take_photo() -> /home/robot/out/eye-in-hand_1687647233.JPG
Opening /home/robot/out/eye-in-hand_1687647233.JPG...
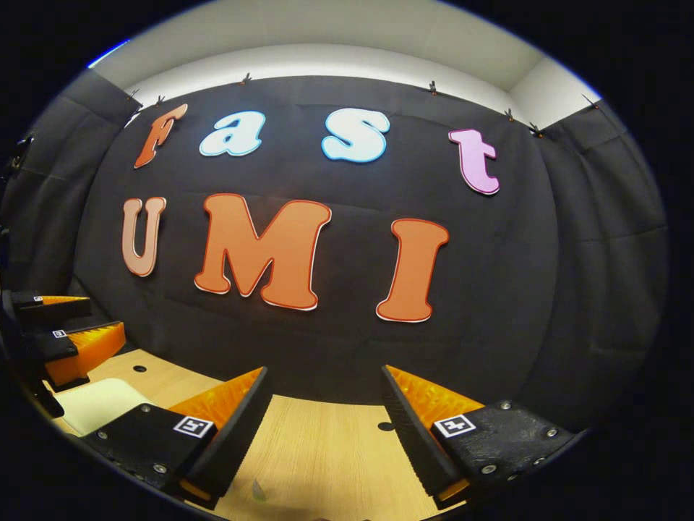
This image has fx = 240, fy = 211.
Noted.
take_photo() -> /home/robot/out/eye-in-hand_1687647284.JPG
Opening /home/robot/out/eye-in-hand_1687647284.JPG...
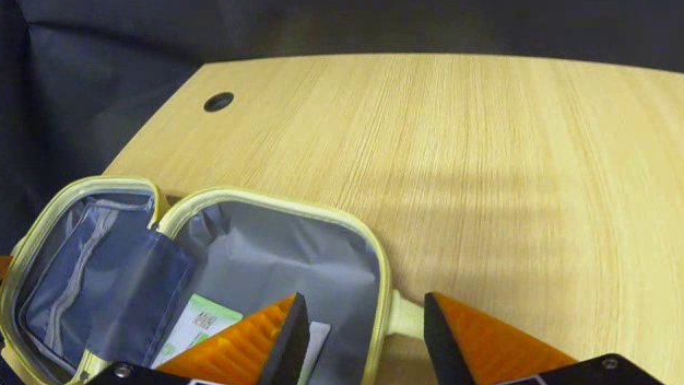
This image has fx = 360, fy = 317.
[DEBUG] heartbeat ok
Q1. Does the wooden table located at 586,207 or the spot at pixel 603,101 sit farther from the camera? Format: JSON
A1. {"answer": "spot at pixel 603,101"}

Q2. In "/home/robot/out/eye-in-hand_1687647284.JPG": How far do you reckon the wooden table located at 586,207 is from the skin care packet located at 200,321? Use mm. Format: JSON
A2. {"answer_mm": 377}

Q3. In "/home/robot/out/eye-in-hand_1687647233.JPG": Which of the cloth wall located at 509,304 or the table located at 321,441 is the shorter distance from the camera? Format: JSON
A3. {"answer": "table"}

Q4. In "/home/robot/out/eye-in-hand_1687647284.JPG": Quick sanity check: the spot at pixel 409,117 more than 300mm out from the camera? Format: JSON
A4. {"answer": true}

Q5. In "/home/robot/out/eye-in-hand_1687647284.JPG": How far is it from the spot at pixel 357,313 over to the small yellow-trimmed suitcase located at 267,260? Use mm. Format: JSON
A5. {"answer_mm": 100}

